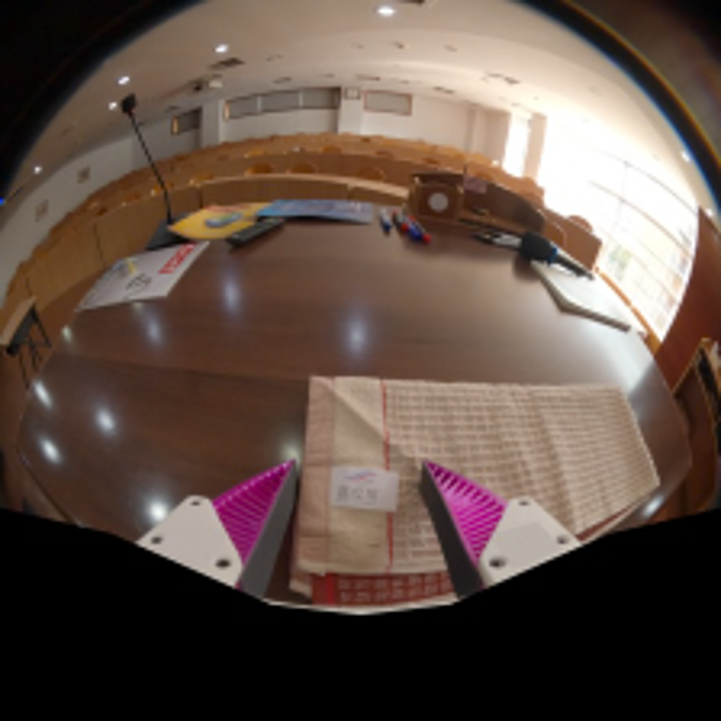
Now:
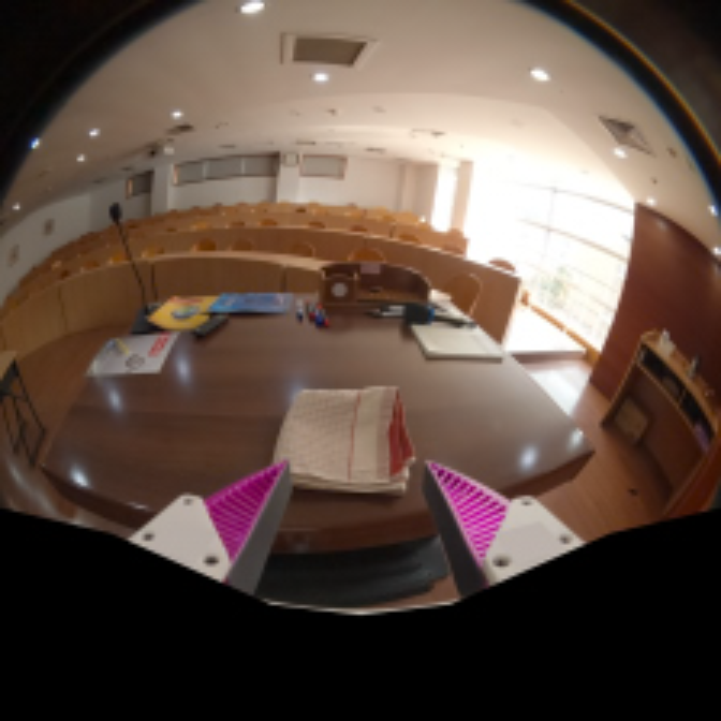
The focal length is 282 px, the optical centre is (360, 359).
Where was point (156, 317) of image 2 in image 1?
[181, 225]
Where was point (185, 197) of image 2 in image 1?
[238, 130]
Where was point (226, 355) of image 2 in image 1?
[275, 269]
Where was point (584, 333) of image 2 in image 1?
[647, 315]
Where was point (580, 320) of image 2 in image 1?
[645, 301]
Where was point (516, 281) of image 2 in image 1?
[597, 242]
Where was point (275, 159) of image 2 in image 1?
[336, 92]
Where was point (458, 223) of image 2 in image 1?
[532, 173]
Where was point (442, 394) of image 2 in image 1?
[595, 367]
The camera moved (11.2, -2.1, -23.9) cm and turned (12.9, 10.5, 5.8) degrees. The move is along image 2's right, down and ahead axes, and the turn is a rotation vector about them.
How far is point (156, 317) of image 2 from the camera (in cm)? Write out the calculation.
Same point in image 1: (181, 225)
Lens distortion: too large to triangulate
Depth ≈ 70.6 cm
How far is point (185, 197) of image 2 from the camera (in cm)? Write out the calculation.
Same point in image 1: (238, 130)
Lens distortion: too large to triangulate
Depth ≈ 537.0 cm
